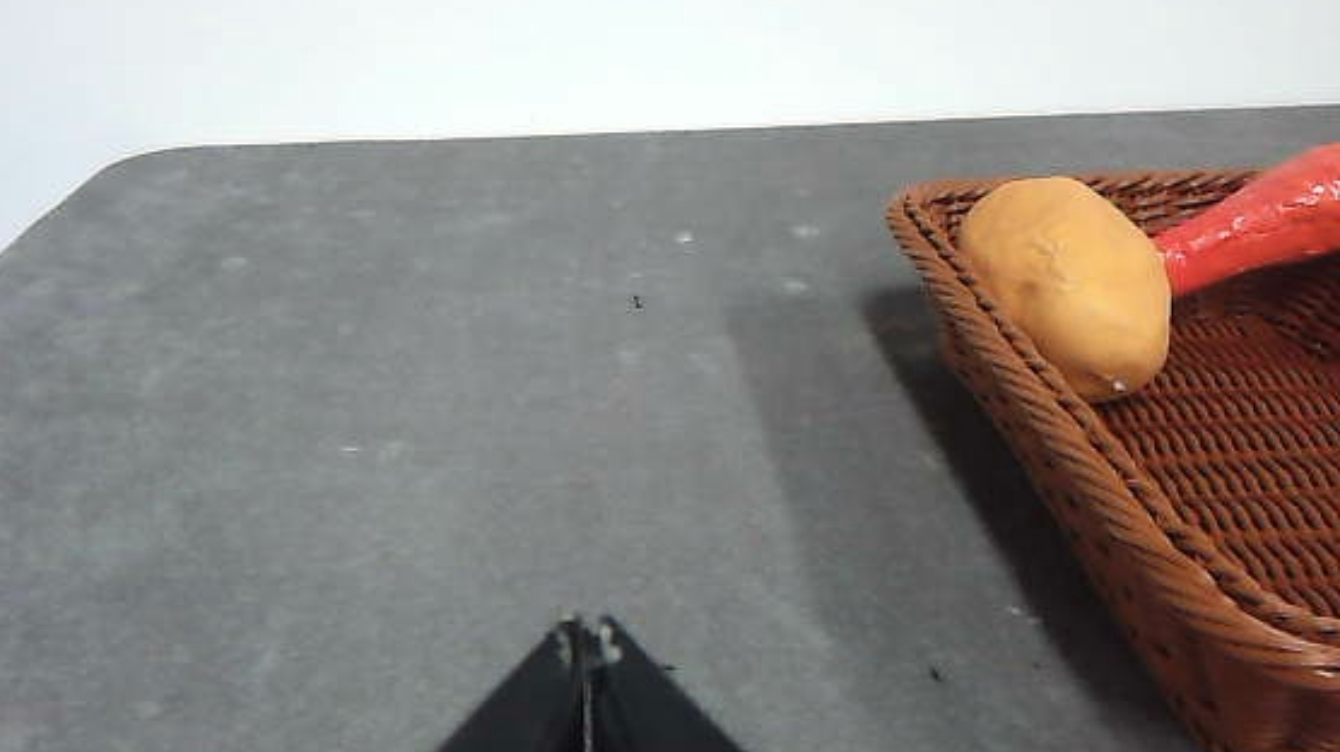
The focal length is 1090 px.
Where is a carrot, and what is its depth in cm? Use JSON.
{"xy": [1256, 220], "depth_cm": 40.8}
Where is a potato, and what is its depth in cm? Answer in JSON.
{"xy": [1068, 285], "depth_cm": 36.3}
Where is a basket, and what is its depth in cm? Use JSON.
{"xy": [1148, 507], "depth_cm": 25.5}
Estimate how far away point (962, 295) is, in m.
0.361
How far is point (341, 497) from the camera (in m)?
0.378
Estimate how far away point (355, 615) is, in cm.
32.5
